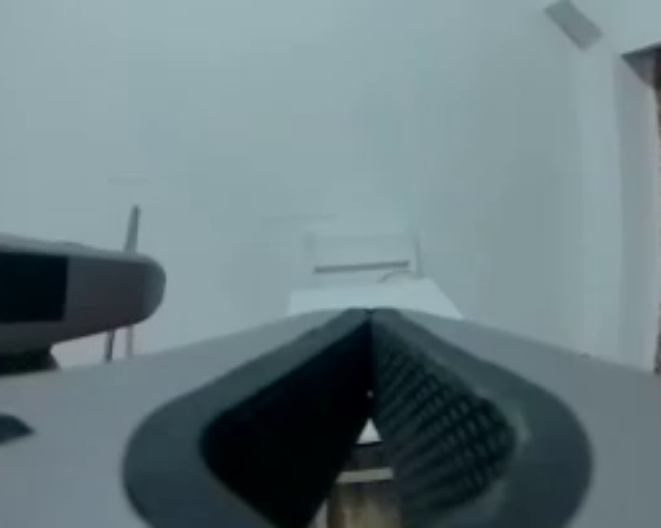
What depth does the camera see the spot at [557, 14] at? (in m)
~1.039 meters.
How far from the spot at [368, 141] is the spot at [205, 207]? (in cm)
~55.9 centimeters.
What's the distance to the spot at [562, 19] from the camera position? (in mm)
~1046 millimeters.
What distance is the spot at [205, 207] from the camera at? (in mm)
~1214 millimeters.
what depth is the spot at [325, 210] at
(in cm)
~123.2 centimeters.
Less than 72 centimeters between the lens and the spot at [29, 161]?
No.
